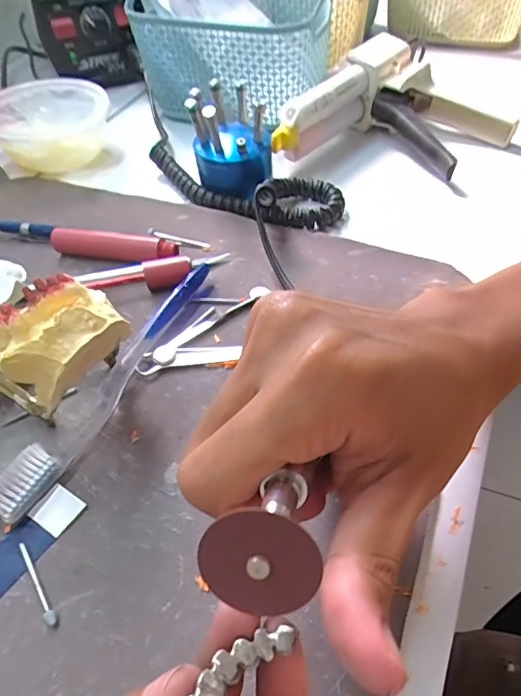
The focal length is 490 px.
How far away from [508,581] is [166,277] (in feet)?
3.020

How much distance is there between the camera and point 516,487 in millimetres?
980

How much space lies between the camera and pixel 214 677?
109 millimetres

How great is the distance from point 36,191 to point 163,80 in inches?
6.04

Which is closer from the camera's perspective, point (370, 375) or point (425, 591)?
point (370, 375)

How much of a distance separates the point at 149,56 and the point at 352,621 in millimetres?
500

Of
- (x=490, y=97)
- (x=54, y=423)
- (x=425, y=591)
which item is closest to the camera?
(x=425, y=591)

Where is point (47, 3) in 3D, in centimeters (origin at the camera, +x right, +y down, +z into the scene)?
(-18.9, -30.6, 51.4)

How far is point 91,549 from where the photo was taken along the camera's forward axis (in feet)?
0.724

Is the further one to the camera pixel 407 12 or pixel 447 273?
pixel 407 12

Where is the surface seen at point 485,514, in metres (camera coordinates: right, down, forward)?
(0.479, 0.354, 0.971)

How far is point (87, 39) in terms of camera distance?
0.541 meters

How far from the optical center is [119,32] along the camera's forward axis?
1.788 ft

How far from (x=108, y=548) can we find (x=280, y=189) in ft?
0.938

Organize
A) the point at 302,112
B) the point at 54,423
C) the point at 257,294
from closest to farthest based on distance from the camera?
the point at 54,423 → the point at 257,294 → the point at 302,112

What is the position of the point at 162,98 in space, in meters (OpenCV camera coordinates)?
(-0.087, -0.224, 0.499)

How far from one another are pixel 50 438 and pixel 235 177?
0.243 meters

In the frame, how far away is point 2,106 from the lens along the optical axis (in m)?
0.458

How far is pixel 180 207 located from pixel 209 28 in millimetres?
148

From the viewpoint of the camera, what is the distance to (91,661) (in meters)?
0.188

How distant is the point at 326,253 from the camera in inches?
14.09

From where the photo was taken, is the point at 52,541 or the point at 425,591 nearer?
the point at 425,591

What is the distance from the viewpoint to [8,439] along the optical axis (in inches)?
10.56
